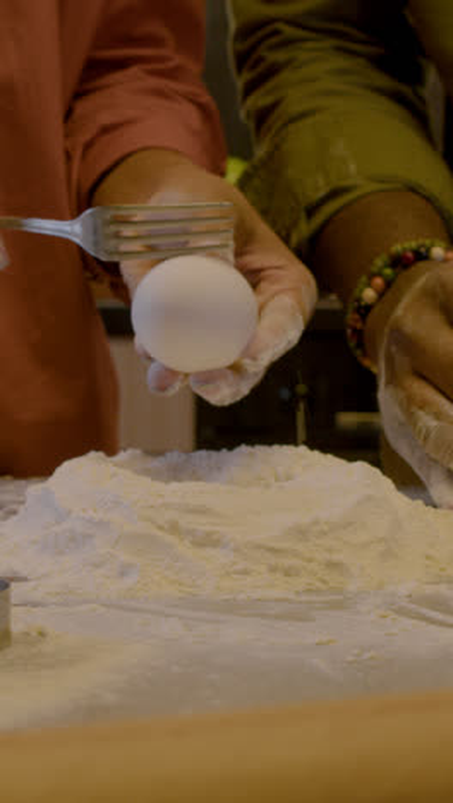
the white egg at [194, 313] measured width: 43 millimeters
the white egg at [194, 313] depth estimate: 487 millimeters
